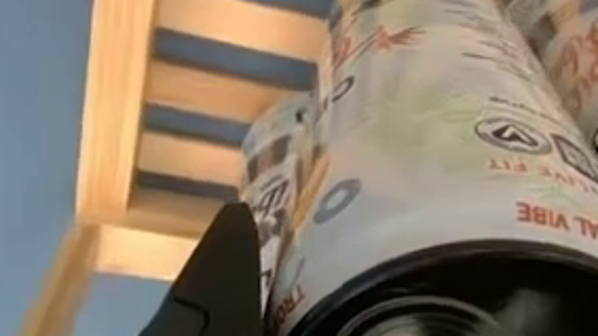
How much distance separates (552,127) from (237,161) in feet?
0.53

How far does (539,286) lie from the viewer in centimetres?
7.9

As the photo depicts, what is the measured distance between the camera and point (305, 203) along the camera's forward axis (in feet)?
0.35

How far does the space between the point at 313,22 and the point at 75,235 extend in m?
0.10

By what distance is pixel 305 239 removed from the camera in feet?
0.31

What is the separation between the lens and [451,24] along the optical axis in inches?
5.33

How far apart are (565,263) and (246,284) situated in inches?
1.49

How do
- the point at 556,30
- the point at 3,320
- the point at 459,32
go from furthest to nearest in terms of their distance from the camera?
the point at 3,320 → the point at 556,30 → the point at 459,32

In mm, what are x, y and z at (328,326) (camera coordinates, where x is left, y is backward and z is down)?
(-4, -81, 19)

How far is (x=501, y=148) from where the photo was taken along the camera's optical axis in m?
0.09

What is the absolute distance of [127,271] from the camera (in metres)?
0.26

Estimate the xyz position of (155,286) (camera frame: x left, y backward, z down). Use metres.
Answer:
(0.055, -0.289, 0.047)

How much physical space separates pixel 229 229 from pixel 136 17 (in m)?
0.14

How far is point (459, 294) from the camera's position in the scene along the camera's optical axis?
0.262 ft

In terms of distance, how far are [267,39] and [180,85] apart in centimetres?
3.3

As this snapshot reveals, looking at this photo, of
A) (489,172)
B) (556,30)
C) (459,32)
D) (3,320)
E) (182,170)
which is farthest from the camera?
(3,320)

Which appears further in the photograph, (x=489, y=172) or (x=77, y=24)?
(x=77, y=24)

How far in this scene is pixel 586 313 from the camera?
80 millimetres

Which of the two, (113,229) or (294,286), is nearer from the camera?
(294,286)

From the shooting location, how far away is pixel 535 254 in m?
0.08

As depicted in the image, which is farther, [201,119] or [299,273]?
[201,119]

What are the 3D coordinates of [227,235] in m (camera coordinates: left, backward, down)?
(0.009, -0.097, 0.009)

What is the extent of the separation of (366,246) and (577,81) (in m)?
0.11
